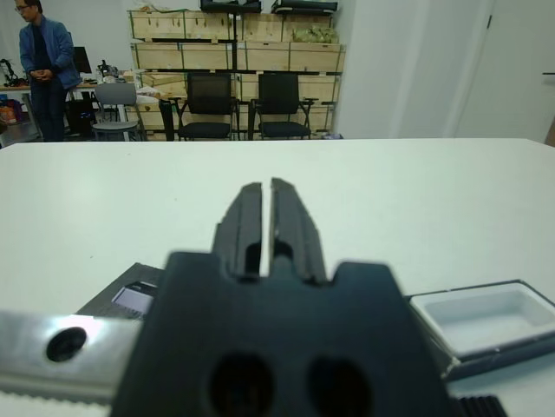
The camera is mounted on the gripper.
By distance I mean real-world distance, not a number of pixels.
Compute the norm of the vector from pixel (43, 180) to pixel (500, 145). Answer in a sentence.

The distance separating pixel (43, 180) and pixel (500, 145) is roughly 963 millimeters.

From this vantage point, how far off is pixel (536, 27)? Answer in a sentence.

Looking through the camera, pixel (536, 27) is about 1721 millimeters away.

What depth does the camera see the person at? Answer in a sentence. It may not be in the frame, in which case answer "n/a".

The person sits 1984 millimeters from the camera.

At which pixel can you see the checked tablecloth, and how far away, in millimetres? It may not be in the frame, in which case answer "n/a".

n/a

